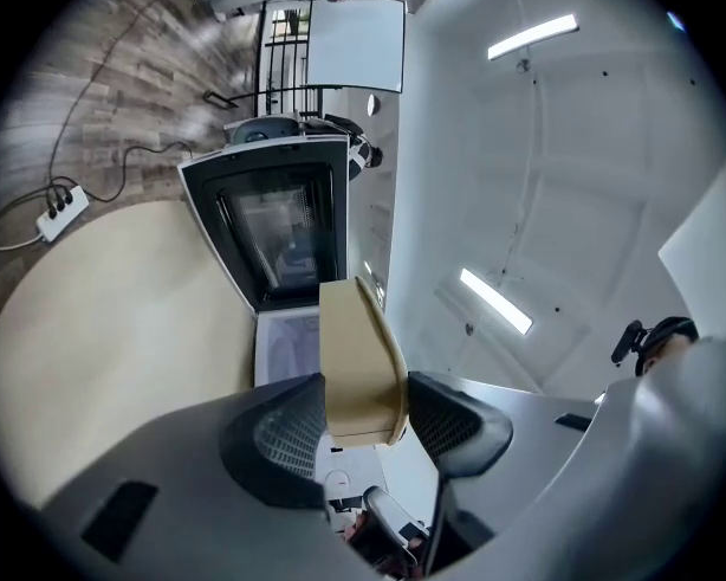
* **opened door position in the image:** (280,228)
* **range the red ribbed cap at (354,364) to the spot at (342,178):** No red ribbed cap in view.
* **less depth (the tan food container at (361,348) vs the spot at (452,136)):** The tan food container at (361,348).
